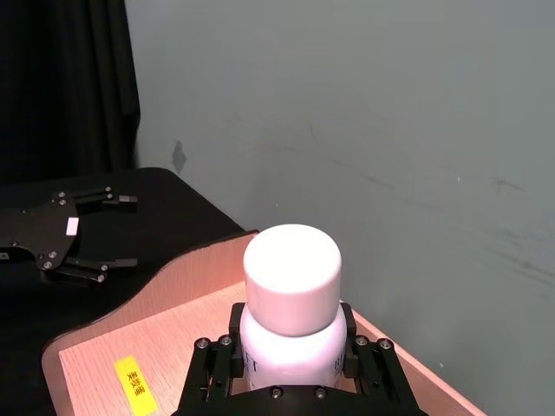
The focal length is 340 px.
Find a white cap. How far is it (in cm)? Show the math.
Pixel: (291, 262)
Opposite edges: (292, 224), (292, 335)
Size in the image = 335 - 224 = 111 px
Actual size ≈ 4.2 cm
Depth = focal length × actual size / size in the image = 340 × 4.2 / 111 = 12.9 cm
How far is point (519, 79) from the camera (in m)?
0.260
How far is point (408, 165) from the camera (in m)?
0.347
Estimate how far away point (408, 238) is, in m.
0.365
